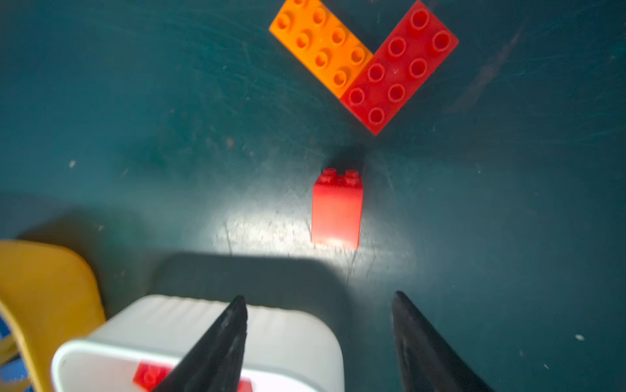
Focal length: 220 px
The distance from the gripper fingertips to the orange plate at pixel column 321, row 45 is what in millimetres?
Around 137mm
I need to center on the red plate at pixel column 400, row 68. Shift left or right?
Right
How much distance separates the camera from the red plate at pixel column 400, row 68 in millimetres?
Around 127mm
